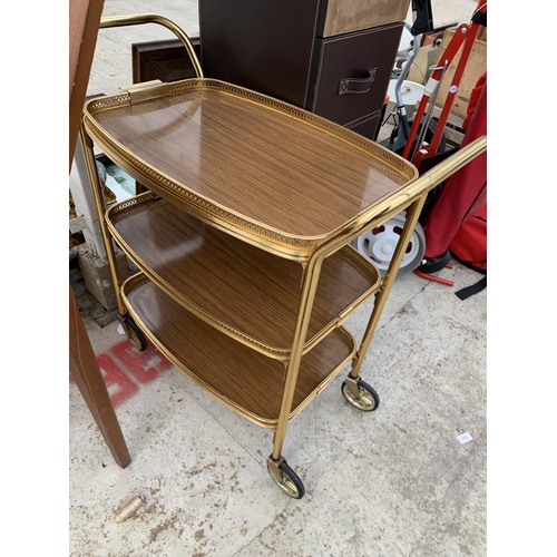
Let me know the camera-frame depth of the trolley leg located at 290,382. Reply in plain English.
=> That's 1.075 m.
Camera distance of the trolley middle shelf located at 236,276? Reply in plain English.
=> Roughly 1.219 m.
